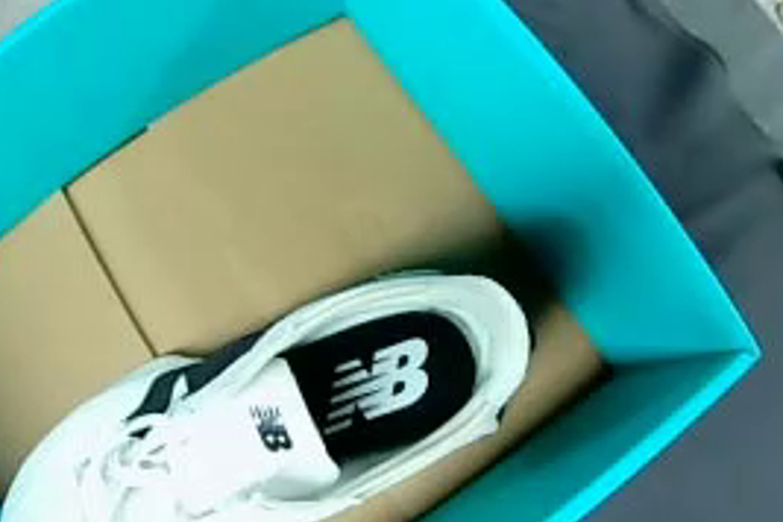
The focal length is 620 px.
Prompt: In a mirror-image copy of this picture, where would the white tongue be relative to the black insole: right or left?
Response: right

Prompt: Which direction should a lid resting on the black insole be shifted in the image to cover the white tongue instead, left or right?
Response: left

